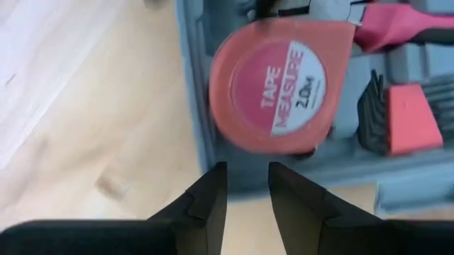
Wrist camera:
- Are you pointing at the tape measure seen at (x=279, y=83) closely enough that the miss is under 0.7 inches? Return a boolean.
- false
